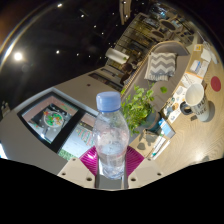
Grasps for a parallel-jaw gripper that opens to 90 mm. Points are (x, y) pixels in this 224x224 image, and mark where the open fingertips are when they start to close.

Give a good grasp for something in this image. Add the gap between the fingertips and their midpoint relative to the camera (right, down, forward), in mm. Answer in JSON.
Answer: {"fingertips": [[165, 136], [174, 126]], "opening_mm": 68, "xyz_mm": [276, 98, 346]}

